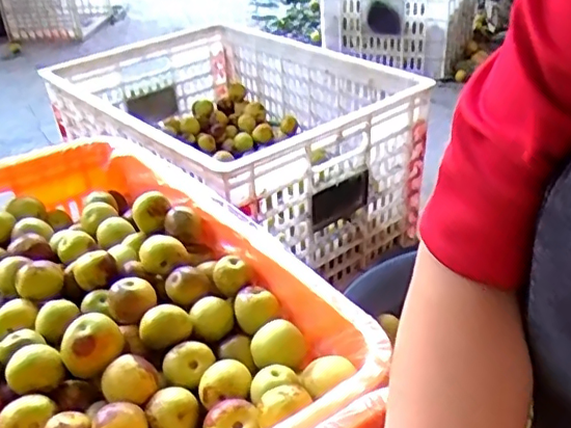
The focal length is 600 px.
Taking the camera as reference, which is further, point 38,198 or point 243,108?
point 243,108

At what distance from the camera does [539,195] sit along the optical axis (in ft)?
0.957

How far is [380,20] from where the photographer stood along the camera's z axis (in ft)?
5.371

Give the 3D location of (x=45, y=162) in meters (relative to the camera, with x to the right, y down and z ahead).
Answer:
(-0.287, -0.061, 0.721)

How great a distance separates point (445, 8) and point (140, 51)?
83.9cm

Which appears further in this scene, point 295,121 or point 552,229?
point 295,121

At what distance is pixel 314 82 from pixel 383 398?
2.429ft

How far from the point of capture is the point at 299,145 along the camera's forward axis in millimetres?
727

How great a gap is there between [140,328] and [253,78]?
0.757 m

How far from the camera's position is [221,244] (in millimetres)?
600

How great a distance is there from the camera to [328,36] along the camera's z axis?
5.468 feet

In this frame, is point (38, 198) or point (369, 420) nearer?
point (369, 420)

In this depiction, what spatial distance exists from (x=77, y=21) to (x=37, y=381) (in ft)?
6.890

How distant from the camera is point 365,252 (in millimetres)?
913

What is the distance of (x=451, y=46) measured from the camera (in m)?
1.626

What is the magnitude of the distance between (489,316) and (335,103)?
28.28 inches

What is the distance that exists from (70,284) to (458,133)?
401 mm

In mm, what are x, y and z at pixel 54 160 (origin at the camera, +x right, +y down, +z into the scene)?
(-279, -64, 730)

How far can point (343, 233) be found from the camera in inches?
33.88

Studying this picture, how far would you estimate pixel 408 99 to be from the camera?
32.94 inches

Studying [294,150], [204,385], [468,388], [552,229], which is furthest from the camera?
[294,150]

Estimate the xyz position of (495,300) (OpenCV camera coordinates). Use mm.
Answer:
(116, 48, 335)

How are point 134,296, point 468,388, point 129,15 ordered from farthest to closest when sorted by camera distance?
point 129,15 > point 134,296 > point 468,388
